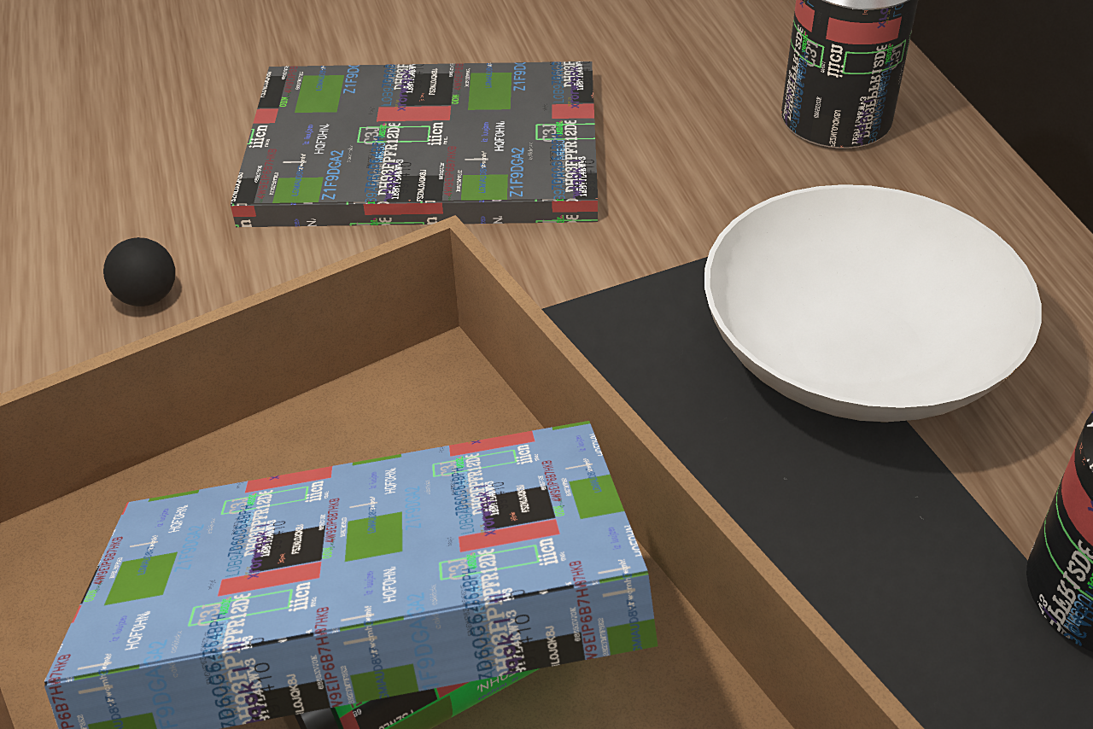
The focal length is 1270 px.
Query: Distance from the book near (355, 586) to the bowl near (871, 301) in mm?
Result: 395
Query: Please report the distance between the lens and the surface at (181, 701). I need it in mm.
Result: 424
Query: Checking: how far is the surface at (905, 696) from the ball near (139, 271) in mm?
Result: 463
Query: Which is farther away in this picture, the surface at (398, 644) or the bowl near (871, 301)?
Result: bowl near (871, 301)
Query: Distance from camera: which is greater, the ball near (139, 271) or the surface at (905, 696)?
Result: ball near (139, 271)
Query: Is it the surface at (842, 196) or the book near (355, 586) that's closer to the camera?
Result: book near (355, 586)
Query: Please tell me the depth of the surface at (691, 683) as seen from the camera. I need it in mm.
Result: 560
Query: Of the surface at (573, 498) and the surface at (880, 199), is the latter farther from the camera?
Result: yep
